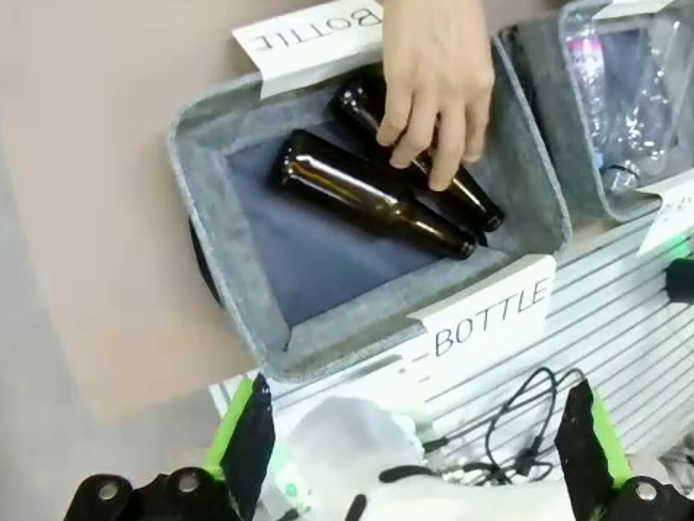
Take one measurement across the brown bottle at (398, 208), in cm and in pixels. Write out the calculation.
True span ≈ 20.3 cm
Opposite edges: (282, 154), (473, 243)
Span in the image = sqrt((473 - 282)^2 + (243 - 154)^2) = 211 px
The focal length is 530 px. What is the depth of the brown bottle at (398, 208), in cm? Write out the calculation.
Depth = focal length * true span / span in the image = 530 * 20.3 / 211 = 51.0 cm
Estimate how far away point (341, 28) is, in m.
0.404
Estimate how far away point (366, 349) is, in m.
0.426
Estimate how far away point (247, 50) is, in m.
0.405
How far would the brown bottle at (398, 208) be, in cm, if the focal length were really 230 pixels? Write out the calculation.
Depth = focal length * true span / span in the image = 230 * 20.3 / 211 = 22.1 cm
